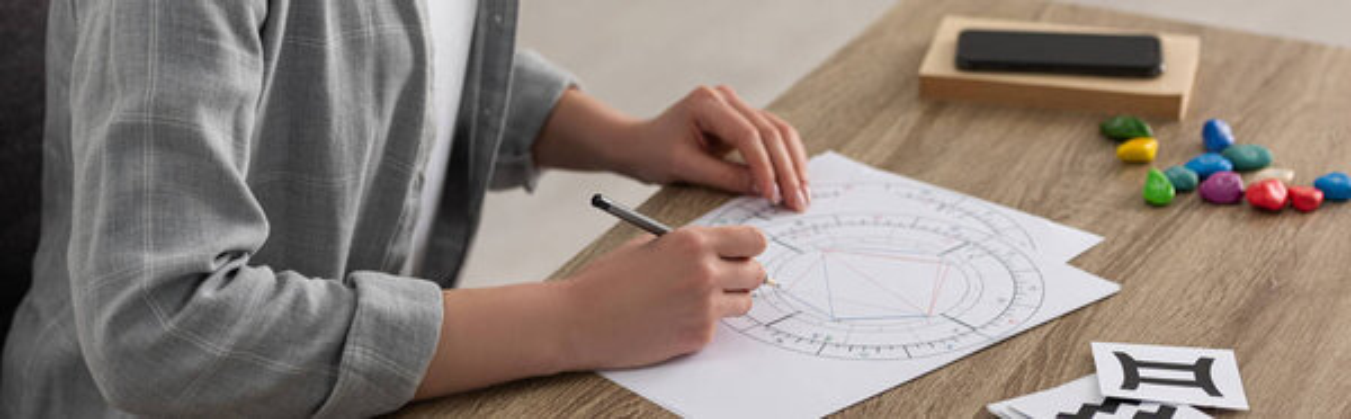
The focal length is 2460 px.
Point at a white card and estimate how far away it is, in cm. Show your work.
Location: (1169, 375)
Endpoints: (1093, 361), (1241, 384)
Apparent span = √((1241 - 1093)² + (384 - 361)²) = 150 px
Real span ≈ 9.1 cm
Distance = focal length × real span / apparent span = 2460 × 9.1 / 150 = 149.2 cm
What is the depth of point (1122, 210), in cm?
170.6
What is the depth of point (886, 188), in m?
1.758
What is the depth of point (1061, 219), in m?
1.701
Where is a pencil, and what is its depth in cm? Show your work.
Location: (638, 219)
Endpoints: (593, 199), (777, 284)
Apparent span = √((777 - 593)² + (284 - 199)²) = 203 px
Real span ≈ 13.4 cm
Distance = focal length × real span / apparent span = 2460 × 13.4 / 203 = 162.4 cm
